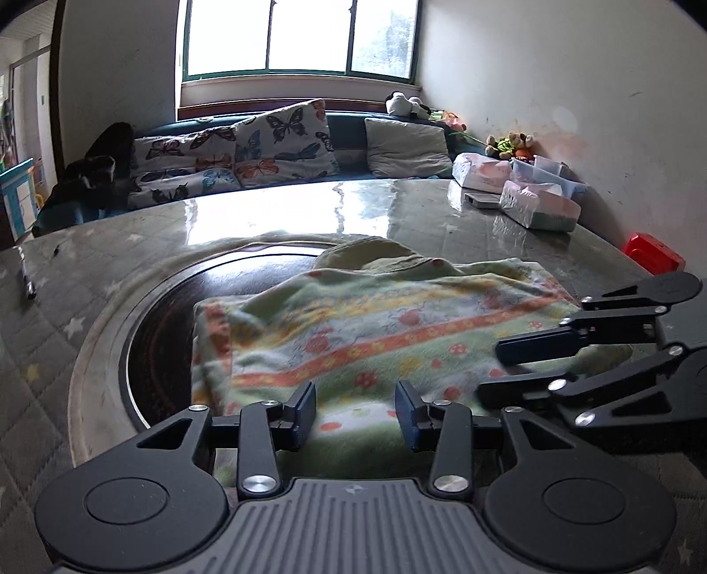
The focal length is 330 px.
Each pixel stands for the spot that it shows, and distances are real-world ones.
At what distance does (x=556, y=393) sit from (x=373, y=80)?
3.001 meters

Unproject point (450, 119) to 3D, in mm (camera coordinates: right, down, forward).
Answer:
(722, -1467, 2136)

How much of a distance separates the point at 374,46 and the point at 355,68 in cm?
29.5

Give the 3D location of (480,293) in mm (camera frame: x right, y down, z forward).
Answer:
(100, -14, 252)

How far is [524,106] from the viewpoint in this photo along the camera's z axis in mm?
1656

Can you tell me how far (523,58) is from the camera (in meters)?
1.483

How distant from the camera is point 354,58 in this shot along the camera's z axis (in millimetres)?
2244

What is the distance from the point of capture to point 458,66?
2.021 m

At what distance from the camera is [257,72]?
79.84 inches

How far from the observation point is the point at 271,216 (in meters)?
0.393

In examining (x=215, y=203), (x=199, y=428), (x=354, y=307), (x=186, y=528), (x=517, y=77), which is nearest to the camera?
(x=186, y=528)

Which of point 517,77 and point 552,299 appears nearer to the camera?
point 552,299

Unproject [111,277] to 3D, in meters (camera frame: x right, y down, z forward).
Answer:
(-0.246, -0.033, 0.263)

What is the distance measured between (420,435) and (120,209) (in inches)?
67.47

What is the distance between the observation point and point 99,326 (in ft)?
0.683

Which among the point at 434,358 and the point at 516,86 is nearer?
the point at 434,358

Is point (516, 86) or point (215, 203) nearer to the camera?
point (215, 203)

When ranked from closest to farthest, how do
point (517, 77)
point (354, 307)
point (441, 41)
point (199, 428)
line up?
1. point (199, 428)
2. point (354, 307)
3. point (517, 77)
4. point (441, 41)

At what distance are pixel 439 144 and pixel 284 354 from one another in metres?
2.193

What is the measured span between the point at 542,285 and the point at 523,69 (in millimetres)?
2240

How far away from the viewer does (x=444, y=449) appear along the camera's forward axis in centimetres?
7.8

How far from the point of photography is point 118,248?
0.311 m

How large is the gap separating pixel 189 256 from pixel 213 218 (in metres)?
0.102
